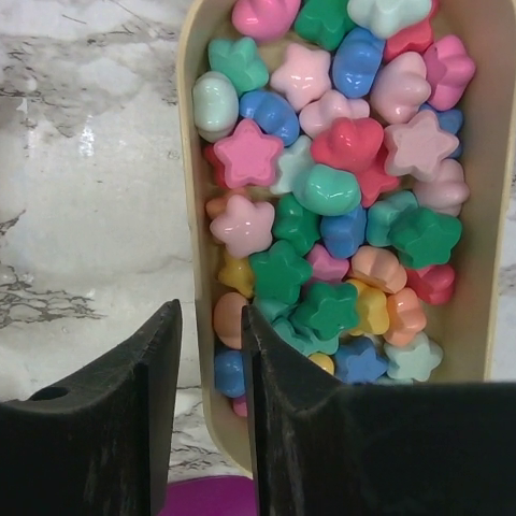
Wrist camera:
**Confirm or deny: the candy at 341,204 is wider than 3 cm.**
no

**Compute the norm of the vector from the beige oval tray at 497,215 to the candy at 341,204.**
5 cm

